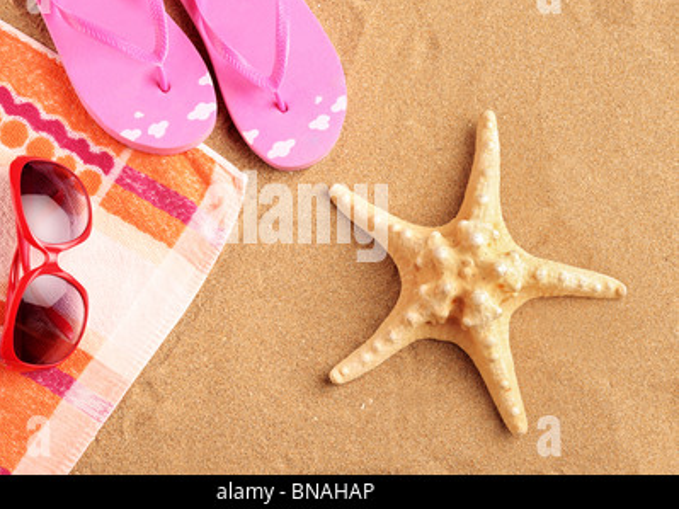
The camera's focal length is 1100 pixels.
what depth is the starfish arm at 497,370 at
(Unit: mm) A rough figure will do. 768 mm
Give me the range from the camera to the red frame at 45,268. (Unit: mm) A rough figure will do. 728 mm
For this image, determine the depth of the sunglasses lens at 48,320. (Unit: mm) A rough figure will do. 735 mm
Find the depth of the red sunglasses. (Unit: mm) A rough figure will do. 732 mm
